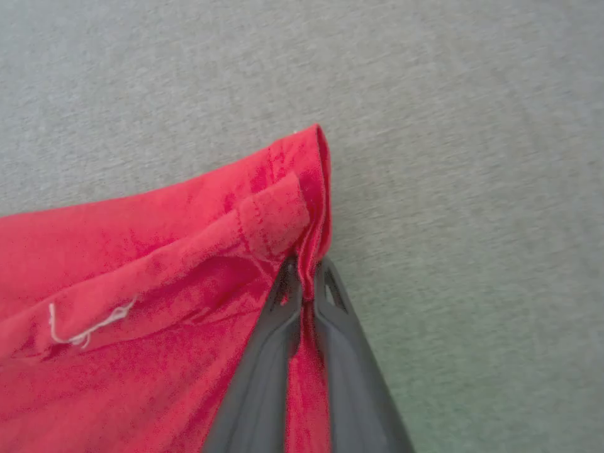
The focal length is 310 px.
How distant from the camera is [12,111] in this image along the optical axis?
17.0 centimetres

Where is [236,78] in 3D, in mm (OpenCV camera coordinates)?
(-31, -71, 154)

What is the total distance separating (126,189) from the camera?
0.464 feet

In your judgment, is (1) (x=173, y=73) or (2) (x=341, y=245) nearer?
(2) (x=341, y=245)

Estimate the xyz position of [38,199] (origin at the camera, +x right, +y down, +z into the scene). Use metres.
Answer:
(-0.123, -0.012, 0.146)

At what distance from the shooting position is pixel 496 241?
115 millimetres

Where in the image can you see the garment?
[97,302]

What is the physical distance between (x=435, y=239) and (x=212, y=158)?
100 millimetres

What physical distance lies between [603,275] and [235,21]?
0.661ft

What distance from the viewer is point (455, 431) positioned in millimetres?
101

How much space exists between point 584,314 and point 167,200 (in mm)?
168

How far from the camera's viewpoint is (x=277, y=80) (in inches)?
5.92

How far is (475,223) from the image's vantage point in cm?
11.8

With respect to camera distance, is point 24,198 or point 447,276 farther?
point 24,198

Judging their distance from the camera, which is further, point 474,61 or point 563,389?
point 474,61

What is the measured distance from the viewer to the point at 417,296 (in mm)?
113

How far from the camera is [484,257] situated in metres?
0.114

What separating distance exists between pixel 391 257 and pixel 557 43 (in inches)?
5.06
